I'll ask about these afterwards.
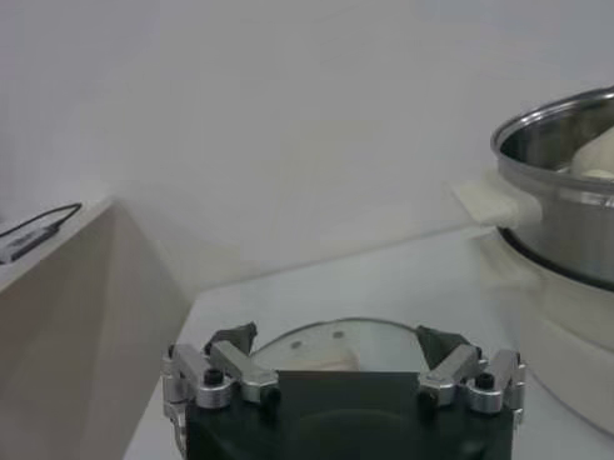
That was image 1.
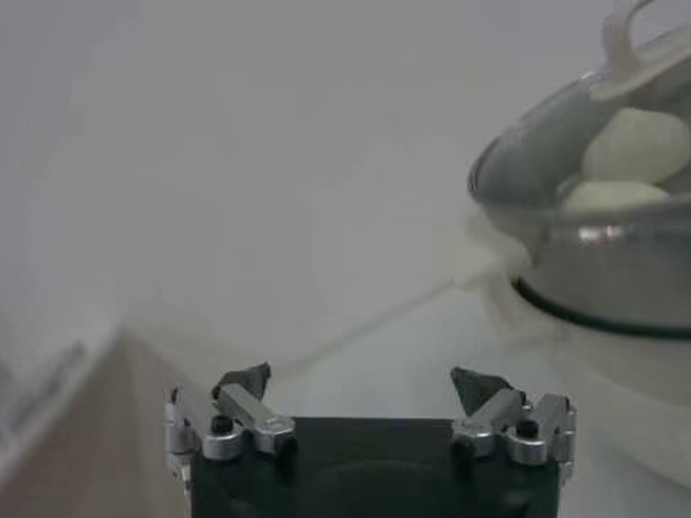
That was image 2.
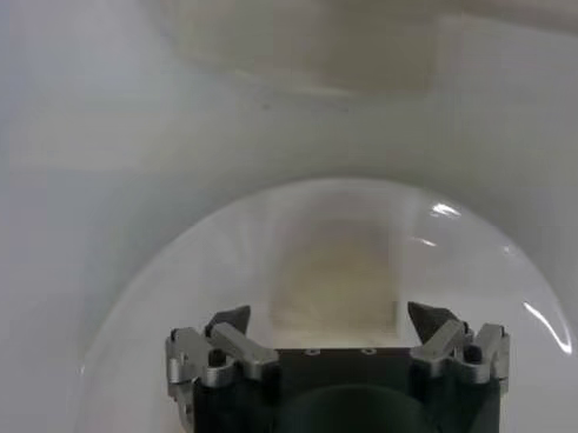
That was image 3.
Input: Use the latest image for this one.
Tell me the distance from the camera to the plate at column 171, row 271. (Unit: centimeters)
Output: 22.4 centimetres.
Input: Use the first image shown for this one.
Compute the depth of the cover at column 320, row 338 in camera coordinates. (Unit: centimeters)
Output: 51.0 centimetres.
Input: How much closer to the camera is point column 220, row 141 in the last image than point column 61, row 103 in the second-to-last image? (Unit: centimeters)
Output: 32.5 centimetres.
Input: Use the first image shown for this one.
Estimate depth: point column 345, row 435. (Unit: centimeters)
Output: 12.6 centimetres.
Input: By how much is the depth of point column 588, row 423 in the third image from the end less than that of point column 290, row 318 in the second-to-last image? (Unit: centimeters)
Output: 36.3 centimetres.
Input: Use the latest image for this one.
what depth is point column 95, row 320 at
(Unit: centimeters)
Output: 24.2 centimetres.
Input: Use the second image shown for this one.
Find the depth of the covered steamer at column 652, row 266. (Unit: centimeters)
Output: 20.5 centimetres.
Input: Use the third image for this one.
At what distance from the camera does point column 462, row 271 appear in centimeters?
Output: 23.8 centimetres.
